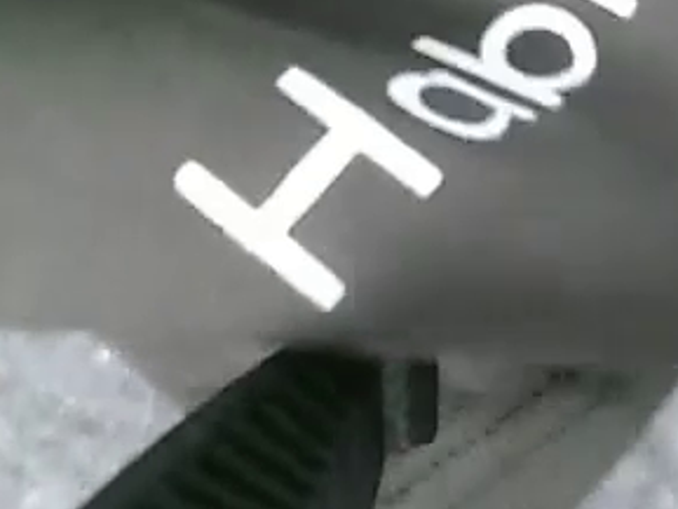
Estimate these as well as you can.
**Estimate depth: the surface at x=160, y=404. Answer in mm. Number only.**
177

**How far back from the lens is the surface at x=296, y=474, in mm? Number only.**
104

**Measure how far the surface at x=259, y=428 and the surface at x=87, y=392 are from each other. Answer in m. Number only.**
0.075

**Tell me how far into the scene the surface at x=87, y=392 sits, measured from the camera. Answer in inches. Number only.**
7.0

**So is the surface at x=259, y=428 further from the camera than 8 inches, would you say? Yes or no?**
No

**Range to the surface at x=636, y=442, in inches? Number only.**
6.2

